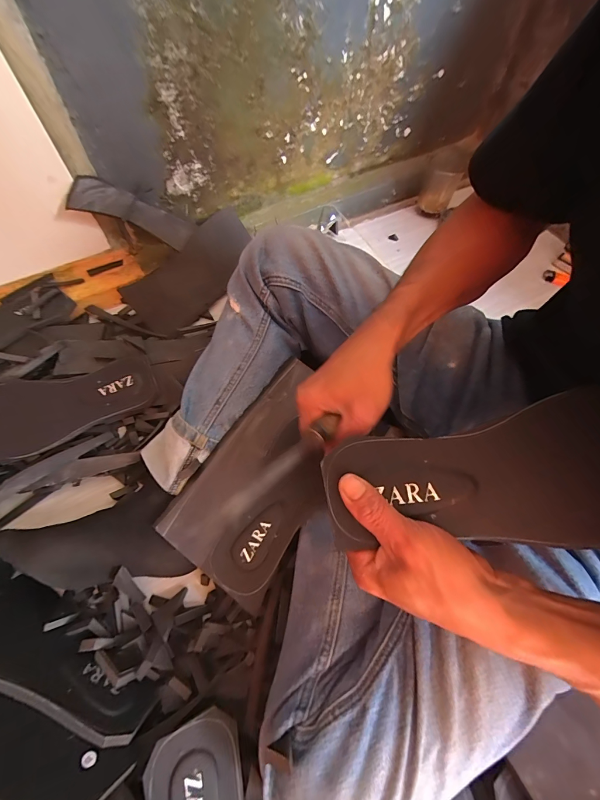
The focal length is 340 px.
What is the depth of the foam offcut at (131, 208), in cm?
52.2
